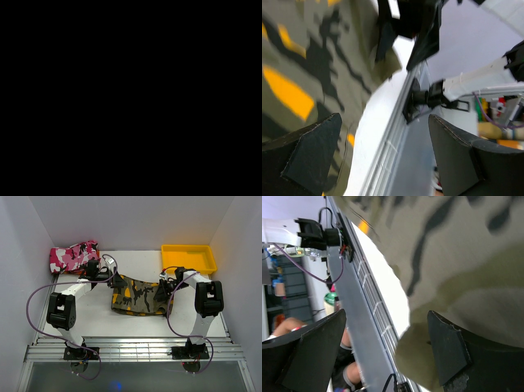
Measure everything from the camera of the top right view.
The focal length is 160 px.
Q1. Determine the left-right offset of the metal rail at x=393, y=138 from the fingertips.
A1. Roughly 15 mm to the right.

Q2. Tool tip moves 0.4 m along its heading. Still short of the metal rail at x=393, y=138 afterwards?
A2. No.

